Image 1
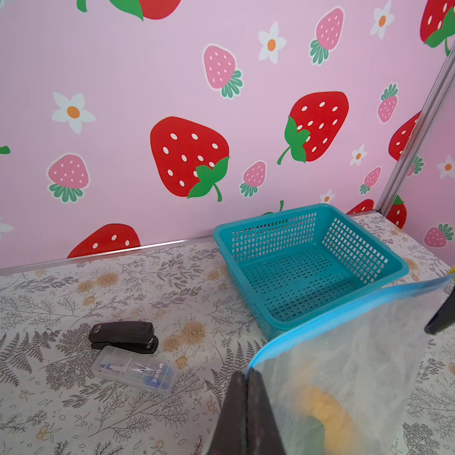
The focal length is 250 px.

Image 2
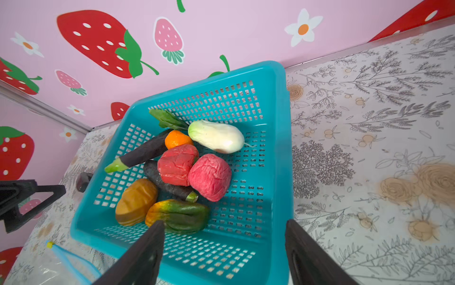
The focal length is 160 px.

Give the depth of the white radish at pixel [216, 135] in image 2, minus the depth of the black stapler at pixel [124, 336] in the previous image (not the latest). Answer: -12.2 centimetres
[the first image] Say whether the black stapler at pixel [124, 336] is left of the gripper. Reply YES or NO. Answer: YES
